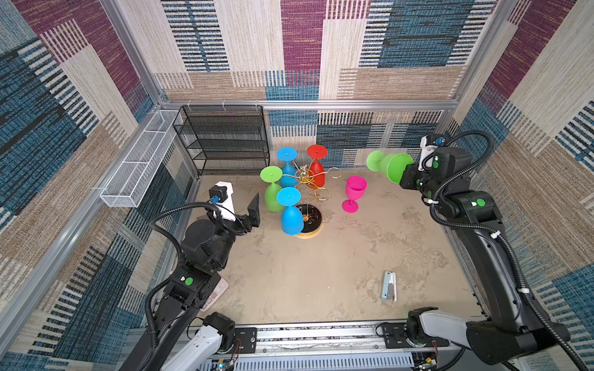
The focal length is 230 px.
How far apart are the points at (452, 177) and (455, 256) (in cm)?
62.8
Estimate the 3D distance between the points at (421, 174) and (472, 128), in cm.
50.3
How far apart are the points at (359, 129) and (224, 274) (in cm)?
84.8
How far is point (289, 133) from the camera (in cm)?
110.2
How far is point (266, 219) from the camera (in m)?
1.05
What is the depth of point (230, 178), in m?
1.19
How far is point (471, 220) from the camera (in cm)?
42.9
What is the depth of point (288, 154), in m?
0.86
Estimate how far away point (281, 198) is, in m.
0.72
